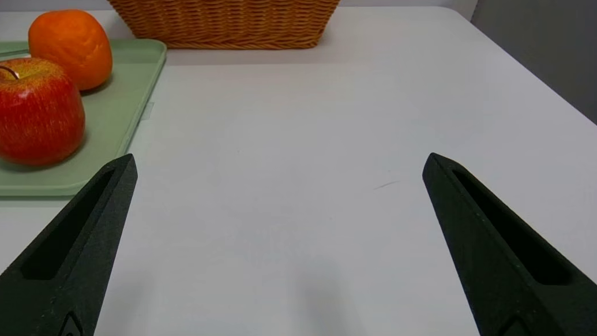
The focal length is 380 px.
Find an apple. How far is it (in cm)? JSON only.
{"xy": [19, 93], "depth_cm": 24.7}
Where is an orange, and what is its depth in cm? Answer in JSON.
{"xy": [67, 37], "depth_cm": 33.1}
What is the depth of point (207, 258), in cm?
22.6
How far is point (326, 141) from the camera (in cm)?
31.4
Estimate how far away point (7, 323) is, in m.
0.06
